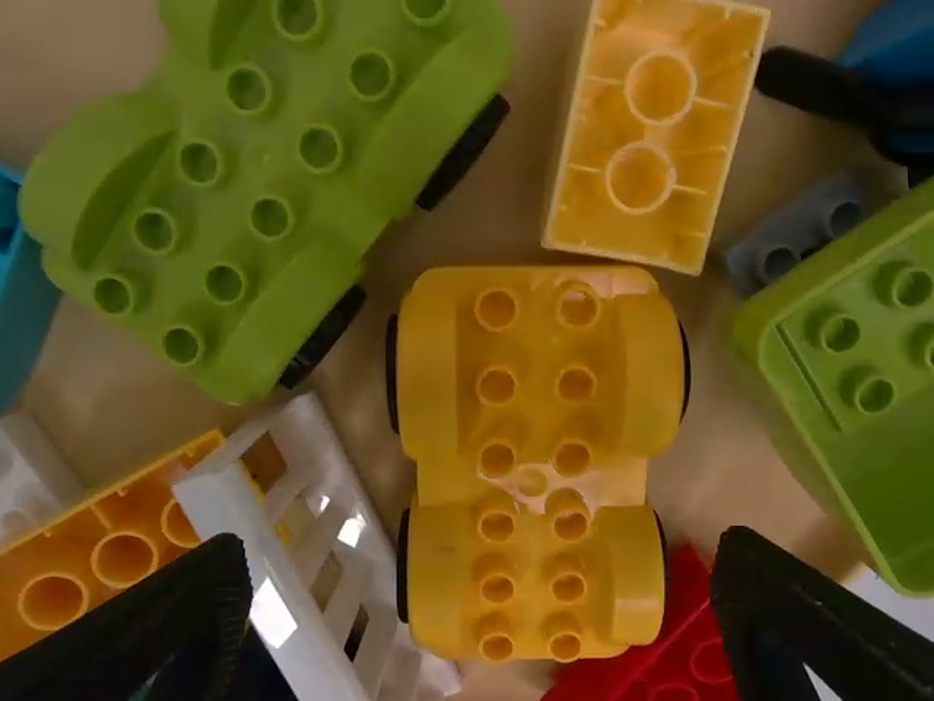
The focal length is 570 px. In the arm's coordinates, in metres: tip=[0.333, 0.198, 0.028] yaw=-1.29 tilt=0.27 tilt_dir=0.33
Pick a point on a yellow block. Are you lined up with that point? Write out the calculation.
Yellow block: pixel (657, 132)
Going straight down, the gripper lands at: (483, 489)
Offset right in the picture: about 0.035 m
Offset up in the picture: about 0.074 m
Picture right, in the arm's axes = (cos(yaw), sin(yaw)) = (cos(-1.29), sin(-1.29)) = (0.277, -0.961)
Picture up, in the arm's axes = (-sin(yaw), cos(yaw)) = (0.961, 0.277)
Move = offset right * picture right + offset up * picture up = 0.035 * (0.277, -0.961) + 0.074 * (0.961, 0.277) = (0.081, -0.013) m
Goal = tip + move = (0.333, 0.198) + (0.081, -0.013) = (0.414, 0.185) m
Length of the move = sqrt(0.081^2 + (-0.013)^2) = 0.082 m
Lined up (within 0.02 m)? 0.082 >= 0.02, so no
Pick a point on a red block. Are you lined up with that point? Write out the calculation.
Red block: pixel (673, 650)
Going straight down, the gripper lands at: (483, 489)
Offset right in the picture: about 0.047 m
Offset up in the picture: about -0.046 m
Picture right, in the arm's axes = (cos(yaw), sin(yaw)) = (cos(-1.29), sin(-1.29)) = (0.277, -0.961)
Picture up, in the arm's axes = (-sin(yaw), cos(yaw)) = (0.961, 0.277)
Move = offset right * picture right + offset up * picture up = 0.047 * (0.277, -0.961) + (-0.046) * (0.961, 0.277) = (-0.031, -0.058) m
Goal = tip + move = (0.333, 0.198) + (-0.031, -0.058) = (0.302, 0.140) m
Length of the move = sqrt((-0.031)^2 + (-0.058)^2) = 0.066 m
Lined up (within 0.02 m)? 0.066 >= 0.02, so no
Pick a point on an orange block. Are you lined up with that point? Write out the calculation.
Orange block: pixel (110, 562)
Going straight down, the gripper lands at: (483, 489)
Offset right in the picture: about -0.083 m
Offset up in the picture: about -0.017 m
Picture right, in the arm's axes = (cos(yaw), sin(yaw)) = (cos(-1.29), sin(-1.29)) = (0.277, -0.961)
Picture up, in the arm's axes = (-sin(yaw), cos(yaw)) = (0.961, 0.277)
Move = offset right * picture right + offset up * picture up = -0.083 * (0.277, -0.961) + (-0.017) * (0.961, 0.277) = (-0.039, 0.075) m
Goal = tip + move = (0.333, 0.198) + (-0.039, 0.075) = (0.294, 0.273) m
Length of the move = sqrt((-0.039)^2 + 0.075^2) = 0.085 m
Lined up (within 0.02 m)? 0.085 >= 0.02, so no
